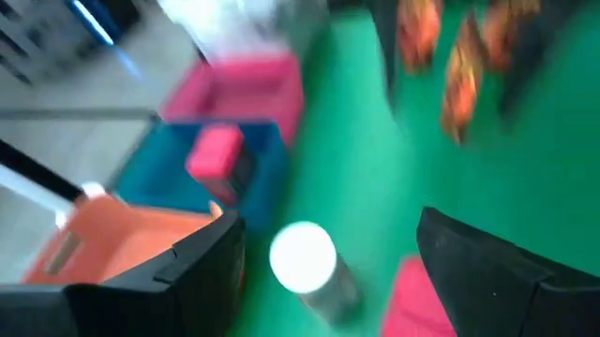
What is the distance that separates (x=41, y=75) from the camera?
9.724 feet

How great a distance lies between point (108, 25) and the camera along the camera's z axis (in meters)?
2.756

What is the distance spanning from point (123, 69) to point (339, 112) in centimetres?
281.1

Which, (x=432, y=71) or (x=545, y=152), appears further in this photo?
(x=432, y=71)

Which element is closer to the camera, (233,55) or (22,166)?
(233,55)

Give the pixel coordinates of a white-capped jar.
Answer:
(303, 256)

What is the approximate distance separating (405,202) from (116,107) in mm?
2510

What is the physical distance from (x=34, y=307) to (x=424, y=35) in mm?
445

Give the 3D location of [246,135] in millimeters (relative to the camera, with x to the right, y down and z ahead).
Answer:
(-72, -46, 386)

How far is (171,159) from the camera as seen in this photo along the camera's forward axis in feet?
1.387

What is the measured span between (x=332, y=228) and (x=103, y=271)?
282 millimetres

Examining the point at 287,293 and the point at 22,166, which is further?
the point at 22,166

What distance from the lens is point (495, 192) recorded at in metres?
0.310

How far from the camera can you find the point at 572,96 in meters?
0.349

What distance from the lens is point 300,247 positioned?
0.702ft

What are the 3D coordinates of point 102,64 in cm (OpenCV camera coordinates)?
(-185.0, -99.1, 277.7)

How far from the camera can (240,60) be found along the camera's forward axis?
461 millimetres

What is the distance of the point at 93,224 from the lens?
0.352m
